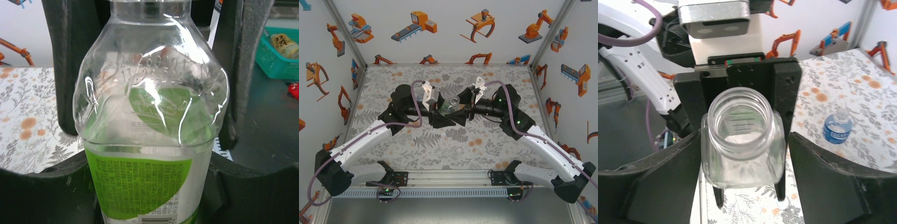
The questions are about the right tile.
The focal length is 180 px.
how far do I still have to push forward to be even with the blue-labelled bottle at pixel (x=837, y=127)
0.16 metres
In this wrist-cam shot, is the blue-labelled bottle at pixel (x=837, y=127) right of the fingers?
yes
